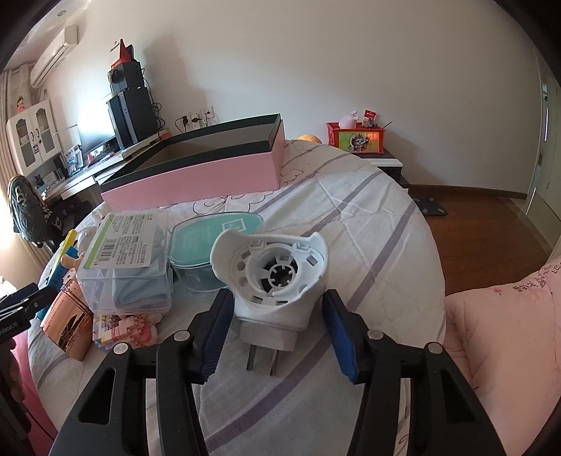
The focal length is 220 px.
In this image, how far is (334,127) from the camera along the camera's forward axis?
3.876 feet

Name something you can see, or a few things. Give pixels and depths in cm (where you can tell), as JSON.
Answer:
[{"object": "teal container", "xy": [196, 238], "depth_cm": 14.5}, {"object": "clear lidded box", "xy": [124, 260]}, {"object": "pink open box", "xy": [196, 172], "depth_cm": 23.3}, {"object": "copper cylinder", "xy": [68, 321]}]

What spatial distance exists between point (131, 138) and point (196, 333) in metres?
1.425

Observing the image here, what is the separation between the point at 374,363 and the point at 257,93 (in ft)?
4.753

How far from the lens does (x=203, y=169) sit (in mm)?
230

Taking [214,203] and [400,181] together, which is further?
[400,181]

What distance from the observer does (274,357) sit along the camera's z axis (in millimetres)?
97

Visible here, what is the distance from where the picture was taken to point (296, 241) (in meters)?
0.108

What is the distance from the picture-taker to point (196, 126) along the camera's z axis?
1262 mm

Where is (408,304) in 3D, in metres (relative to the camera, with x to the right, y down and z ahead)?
(0.079, 0.038, 0.109)

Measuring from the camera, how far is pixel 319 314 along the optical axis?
0.115m

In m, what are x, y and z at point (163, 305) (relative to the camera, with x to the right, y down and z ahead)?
(-0.069, 0.040, 0.115)

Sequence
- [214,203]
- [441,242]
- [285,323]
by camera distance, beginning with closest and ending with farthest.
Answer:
[285,323] → [214,203] → [441,242]

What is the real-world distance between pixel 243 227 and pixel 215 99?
1.404m

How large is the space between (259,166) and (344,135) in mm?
1086

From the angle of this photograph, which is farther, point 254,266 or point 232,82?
point 232,82

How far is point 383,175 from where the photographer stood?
23.8 cm

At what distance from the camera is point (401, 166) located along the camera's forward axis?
1.009 m
